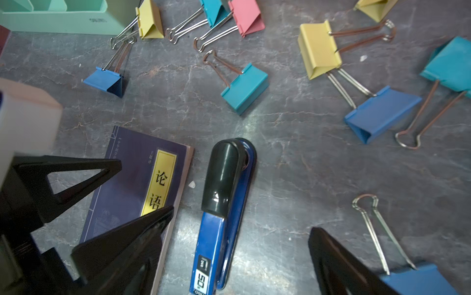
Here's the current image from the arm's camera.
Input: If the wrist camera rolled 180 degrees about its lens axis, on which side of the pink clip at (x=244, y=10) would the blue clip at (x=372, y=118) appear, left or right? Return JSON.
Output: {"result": "left"}
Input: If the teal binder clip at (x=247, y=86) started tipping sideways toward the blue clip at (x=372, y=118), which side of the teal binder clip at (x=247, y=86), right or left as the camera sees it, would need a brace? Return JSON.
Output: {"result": "right"}
